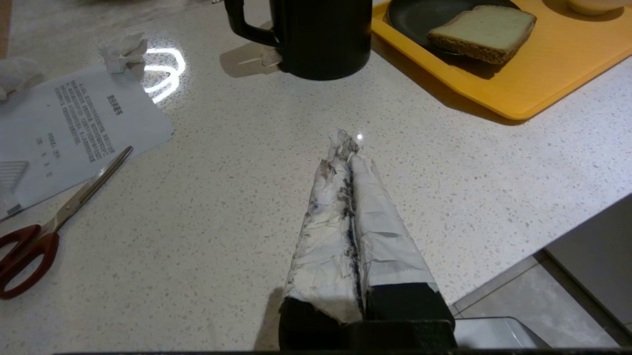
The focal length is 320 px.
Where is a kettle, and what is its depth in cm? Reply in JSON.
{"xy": [320, 37], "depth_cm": 40.4}
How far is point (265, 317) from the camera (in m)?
0.269
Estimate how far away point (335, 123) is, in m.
0.401
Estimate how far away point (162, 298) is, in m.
0.287
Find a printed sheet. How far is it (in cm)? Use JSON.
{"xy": [74, 128], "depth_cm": 43.8}
